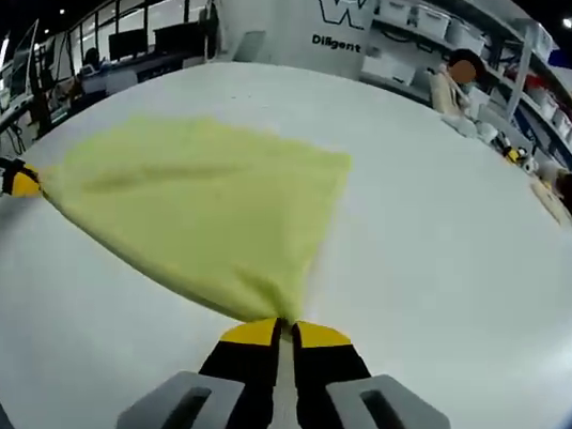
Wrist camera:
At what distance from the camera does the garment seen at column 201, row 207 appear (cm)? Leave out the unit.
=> 16.6
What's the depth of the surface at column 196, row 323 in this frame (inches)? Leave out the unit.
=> 4.4
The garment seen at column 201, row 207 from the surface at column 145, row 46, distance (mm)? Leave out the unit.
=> 3252
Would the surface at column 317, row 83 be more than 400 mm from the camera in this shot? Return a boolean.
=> true
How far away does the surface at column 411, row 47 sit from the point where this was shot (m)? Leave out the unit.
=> 1.614
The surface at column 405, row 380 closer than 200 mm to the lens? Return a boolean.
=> true
